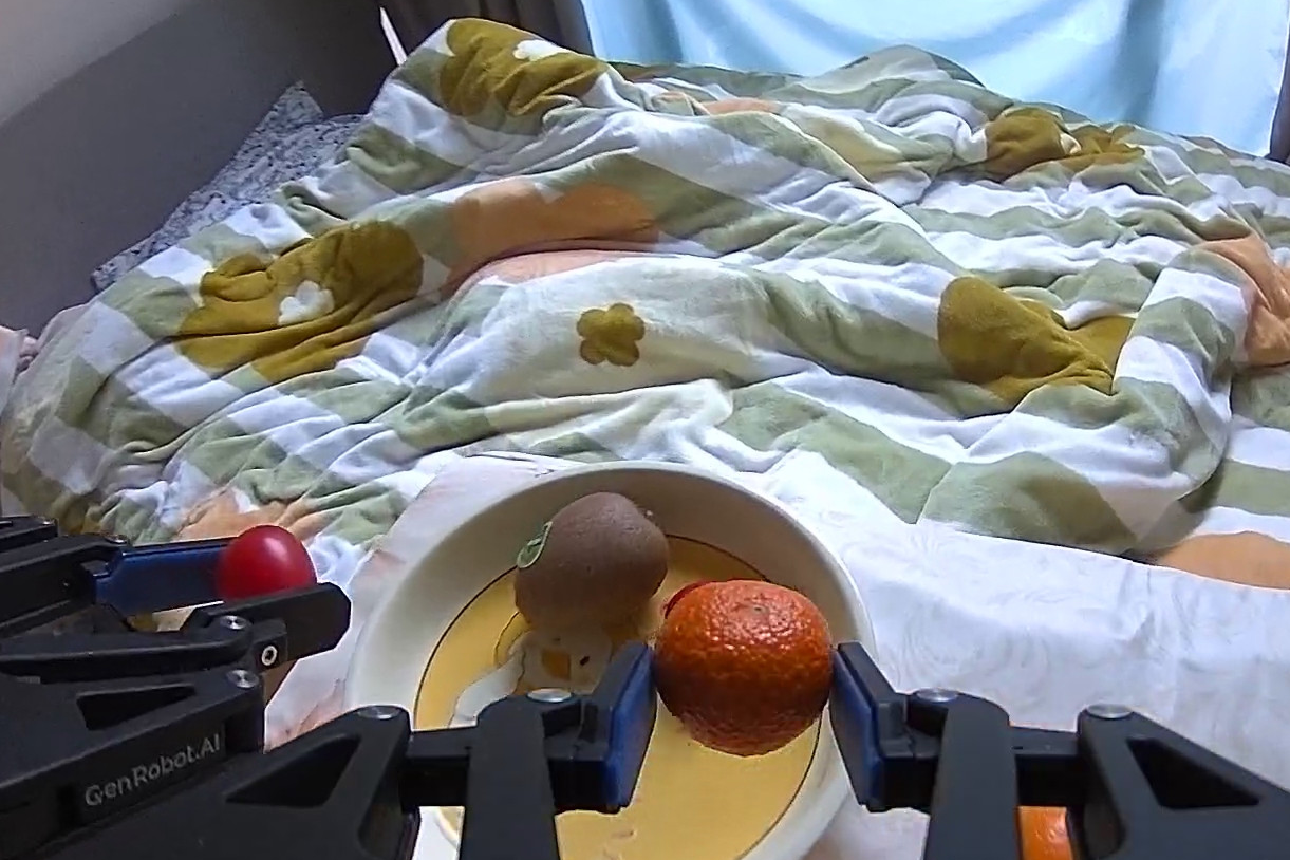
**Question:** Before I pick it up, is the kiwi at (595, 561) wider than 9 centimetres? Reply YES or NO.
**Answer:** NO

